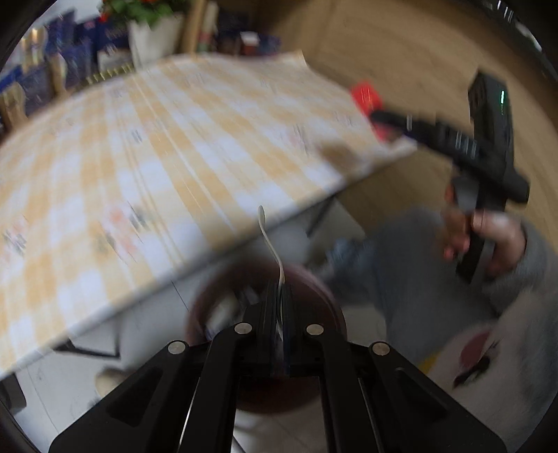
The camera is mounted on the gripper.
**Question:** Estimate the extra distance from the camera to the dark red trash bin located at [324, 303] compared with point [241, 336]. (in mm)
**Answer:** 296 mm

**Question:** I need to know which is nearer the camera, point [193, 271] or point [380, 186].
**Answer:** point [193, 271]

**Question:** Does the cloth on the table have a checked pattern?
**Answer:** Yes, the tablecloth has a checked pattern.

**Question:** How far away from the viewer does point [99, 165] sit (mm)?
**Answer:** 192 mm

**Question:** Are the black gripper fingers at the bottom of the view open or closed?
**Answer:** The gripper is closed, with a thin pale object held between its fingertips.

**Question:** what depth is point [153, 216] at
(in mm)
**Answer:** 181 mm

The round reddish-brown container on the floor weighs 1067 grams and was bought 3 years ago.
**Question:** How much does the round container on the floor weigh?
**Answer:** The round container weighs 1067 grams.

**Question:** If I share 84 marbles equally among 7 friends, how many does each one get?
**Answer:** Each friend gets 12 marbles.

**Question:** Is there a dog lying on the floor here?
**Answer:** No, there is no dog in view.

